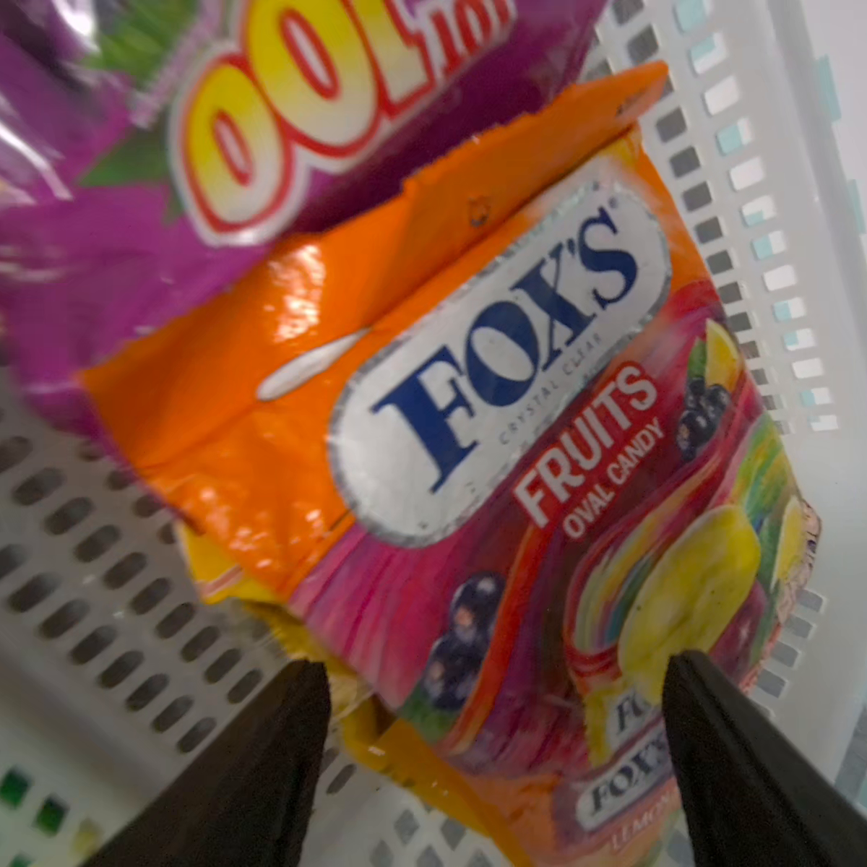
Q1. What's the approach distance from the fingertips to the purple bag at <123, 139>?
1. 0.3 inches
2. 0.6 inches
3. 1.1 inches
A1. 3.

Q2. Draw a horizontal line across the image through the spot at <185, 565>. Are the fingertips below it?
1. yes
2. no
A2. 1.

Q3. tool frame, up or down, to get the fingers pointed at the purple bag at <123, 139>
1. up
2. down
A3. 1.

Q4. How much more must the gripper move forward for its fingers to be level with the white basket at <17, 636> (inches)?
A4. 1.0 inches.

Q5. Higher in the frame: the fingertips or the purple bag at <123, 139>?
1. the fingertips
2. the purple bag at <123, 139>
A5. 2.

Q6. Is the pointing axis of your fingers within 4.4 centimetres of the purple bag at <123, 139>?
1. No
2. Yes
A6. 1.

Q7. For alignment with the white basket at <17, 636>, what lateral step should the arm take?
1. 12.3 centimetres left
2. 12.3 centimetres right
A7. 1.

